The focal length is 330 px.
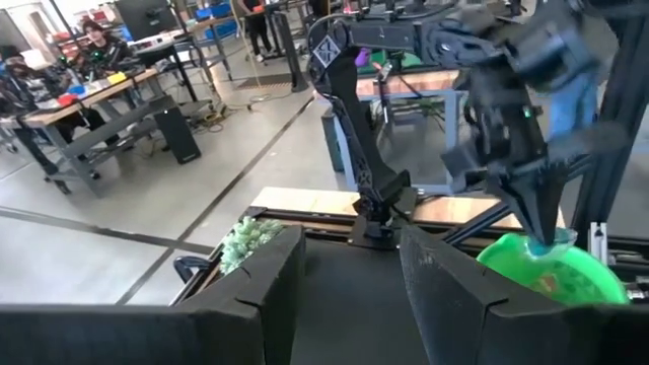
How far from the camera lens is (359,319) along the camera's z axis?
580 mm

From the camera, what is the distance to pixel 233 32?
5635 millimetres

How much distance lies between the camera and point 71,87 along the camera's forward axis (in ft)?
10.262

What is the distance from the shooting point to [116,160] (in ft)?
12.798

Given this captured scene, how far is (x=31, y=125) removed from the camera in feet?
9.232

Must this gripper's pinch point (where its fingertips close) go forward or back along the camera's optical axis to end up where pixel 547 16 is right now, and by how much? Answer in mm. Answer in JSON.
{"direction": "forward", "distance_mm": 180}

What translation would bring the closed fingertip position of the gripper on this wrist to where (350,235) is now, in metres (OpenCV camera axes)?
(0.043, 0.094, 0.626)

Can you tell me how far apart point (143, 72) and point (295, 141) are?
6.150ft

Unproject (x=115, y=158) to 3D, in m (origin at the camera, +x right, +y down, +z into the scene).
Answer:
(-2.555, -0.321, 3.933)

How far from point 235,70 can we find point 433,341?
6.006m

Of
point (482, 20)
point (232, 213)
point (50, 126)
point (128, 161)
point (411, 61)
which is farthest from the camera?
point (128, 161)

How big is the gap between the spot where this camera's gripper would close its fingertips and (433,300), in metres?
0.035

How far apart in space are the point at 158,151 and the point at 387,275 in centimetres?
390.5

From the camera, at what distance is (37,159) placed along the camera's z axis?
3.274 meters

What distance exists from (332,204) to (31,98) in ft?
11.841

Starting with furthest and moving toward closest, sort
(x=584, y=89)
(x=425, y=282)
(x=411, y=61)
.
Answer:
(x=411, y=61) > (x=584, y=89) > (x=425, y=282)

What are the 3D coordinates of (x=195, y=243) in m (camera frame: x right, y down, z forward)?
(-0.927, 0.413, 2.310)

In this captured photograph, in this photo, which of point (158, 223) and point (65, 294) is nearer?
point (65, 294)

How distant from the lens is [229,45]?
228.26 inches

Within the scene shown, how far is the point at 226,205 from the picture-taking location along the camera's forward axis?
2.621 metres

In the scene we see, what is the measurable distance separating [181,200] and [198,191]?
0.164m

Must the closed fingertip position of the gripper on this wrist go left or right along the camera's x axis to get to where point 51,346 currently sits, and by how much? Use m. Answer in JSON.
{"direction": "left", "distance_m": 0.040}

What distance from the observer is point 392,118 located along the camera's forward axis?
9.138ft

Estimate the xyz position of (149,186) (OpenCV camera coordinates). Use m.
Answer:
(-1.744, 0.008, 3.216)

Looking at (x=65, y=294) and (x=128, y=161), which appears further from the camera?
(x=128, y=161)

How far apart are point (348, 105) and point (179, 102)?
15.516ft
